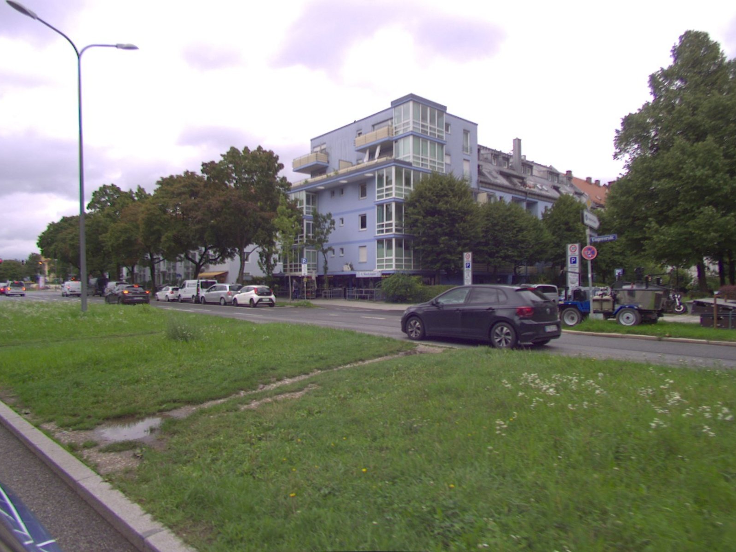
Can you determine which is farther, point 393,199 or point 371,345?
point 393,199

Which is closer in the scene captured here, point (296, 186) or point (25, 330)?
point (25, 330)

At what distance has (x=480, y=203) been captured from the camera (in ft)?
145

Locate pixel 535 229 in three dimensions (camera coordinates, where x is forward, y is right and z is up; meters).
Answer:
(41.93, 15.37, 4.14)

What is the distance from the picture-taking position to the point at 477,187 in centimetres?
4471

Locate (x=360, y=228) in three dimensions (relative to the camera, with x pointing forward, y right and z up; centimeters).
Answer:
(4125, -69, 418)

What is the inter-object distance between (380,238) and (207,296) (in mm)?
14095

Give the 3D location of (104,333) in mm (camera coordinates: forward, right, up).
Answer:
(12563, -7167, -1522)

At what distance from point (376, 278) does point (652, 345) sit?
29253 millimetres

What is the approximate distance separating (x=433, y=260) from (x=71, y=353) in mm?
29109

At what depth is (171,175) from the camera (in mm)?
43408

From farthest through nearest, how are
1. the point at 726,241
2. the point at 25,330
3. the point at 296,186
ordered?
the point at 296,186 > the point at 726,241 > the point at 25,330

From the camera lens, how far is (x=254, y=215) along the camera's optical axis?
143ft

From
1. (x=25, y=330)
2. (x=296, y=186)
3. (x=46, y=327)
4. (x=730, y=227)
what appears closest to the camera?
(x=25, y=330)

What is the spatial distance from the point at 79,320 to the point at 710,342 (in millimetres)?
18139

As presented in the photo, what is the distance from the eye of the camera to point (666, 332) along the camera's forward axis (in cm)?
1231

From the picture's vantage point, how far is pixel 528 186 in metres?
51.1

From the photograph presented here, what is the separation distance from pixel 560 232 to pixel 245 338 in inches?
1706

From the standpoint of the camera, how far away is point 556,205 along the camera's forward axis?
4880 cm

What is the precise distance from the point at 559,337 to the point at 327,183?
116ft

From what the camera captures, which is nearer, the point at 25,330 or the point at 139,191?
the point at 25,330

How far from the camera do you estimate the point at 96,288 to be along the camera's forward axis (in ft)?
209

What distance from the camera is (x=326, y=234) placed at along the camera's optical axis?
40254mm
